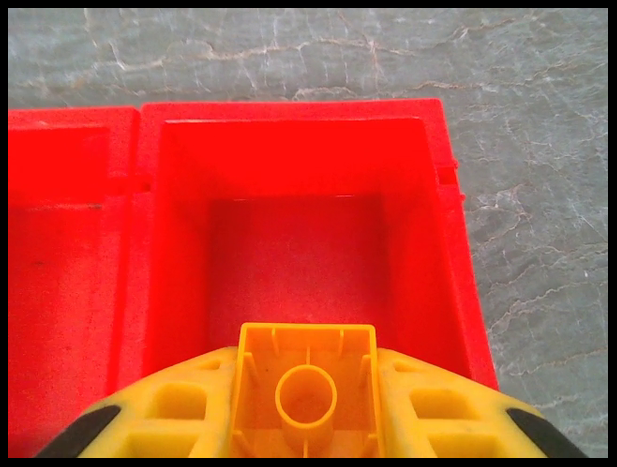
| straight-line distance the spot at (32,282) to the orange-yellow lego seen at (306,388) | 186 millimetres |
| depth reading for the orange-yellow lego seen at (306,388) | 81 millimetres |
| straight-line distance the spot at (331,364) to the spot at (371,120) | 94 millimetres |
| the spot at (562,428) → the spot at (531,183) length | 135 millimetres |
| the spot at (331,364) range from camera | 84 millimetres |
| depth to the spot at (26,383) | 180 millimetres |
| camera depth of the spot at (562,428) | 185 millimetres |
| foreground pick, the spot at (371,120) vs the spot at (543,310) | the spot at (371,120) |
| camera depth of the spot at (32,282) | 194 millimetres |
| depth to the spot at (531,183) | 224 millimetres |
